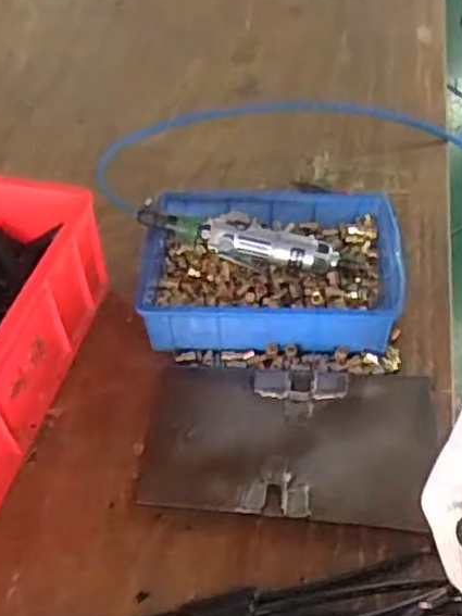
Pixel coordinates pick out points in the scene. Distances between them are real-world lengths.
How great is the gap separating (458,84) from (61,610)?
2.438m

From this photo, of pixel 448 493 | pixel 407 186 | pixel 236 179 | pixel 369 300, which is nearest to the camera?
pixel 448 493

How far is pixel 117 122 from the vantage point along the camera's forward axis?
1.240m

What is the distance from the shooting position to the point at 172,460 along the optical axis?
686 millimetres

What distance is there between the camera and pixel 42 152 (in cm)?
120.7

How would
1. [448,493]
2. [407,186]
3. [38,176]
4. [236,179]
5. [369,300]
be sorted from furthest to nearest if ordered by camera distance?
[38,176], [236,179], [407,186], [369,300], [448,493]

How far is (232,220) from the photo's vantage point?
0.794 metres

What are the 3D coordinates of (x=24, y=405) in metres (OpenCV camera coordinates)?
(-0.219, 0.104, 0.707)

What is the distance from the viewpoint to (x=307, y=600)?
571mm

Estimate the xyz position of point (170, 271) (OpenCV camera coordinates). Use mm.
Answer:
(-75, -45, 828)

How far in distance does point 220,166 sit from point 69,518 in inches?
24.03

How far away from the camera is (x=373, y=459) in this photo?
679mm

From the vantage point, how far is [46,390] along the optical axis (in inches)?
29.66

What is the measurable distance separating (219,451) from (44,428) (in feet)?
0.676

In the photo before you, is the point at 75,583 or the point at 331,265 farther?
the point at 331,265

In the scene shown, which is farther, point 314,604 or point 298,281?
point 298,281

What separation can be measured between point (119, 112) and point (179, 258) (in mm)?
539

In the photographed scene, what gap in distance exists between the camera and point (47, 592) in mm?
613

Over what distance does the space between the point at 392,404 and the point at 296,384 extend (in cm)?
10.8

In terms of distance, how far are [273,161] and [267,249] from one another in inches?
13.46

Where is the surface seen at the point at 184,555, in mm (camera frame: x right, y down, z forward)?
(-45, 236, 626)

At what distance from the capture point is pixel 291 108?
3.382 ft

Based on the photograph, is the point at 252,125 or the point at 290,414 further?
the point at 252,125
